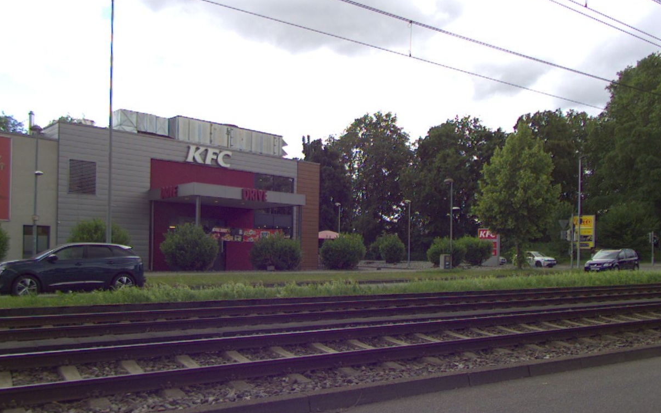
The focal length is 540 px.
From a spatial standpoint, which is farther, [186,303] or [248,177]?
[248,177]

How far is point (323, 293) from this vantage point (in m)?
13.0

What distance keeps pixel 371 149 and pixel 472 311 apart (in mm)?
66664

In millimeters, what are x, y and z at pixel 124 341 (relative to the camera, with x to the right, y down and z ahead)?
(-2744, 1713, 6913)

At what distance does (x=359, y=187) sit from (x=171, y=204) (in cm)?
4737

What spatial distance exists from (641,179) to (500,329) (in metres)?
62.5

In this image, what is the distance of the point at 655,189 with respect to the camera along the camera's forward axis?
204ft

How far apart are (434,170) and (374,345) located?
64.4 m

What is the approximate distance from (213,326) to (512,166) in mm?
33291

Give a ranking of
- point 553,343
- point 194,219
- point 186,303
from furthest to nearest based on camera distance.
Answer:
point 194,219, point 186,303, point 553,343

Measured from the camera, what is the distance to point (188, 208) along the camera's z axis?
33.8 meters

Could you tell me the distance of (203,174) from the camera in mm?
34724

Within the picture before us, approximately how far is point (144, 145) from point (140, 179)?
1.97 m

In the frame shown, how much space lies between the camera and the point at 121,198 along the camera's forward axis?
30568 millimetres

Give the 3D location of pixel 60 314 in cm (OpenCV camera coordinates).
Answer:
(-465, 177, 888)

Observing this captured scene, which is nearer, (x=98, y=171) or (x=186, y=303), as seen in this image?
(x=186, y=303)

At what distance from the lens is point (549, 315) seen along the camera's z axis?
11.0m

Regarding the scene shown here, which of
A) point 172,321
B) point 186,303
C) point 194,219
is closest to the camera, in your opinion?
point 172,321

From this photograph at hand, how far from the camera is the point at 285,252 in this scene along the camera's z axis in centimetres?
2981

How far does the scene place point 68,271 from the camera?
1493cm

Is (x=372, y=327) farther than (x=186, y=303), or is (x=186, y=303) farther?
(x=186, y=303)

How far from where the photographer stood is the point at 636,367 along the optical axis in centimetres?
692

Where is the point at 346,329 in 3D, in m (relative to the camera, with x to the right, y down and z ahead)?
(0.24, 1.76, 8.03)
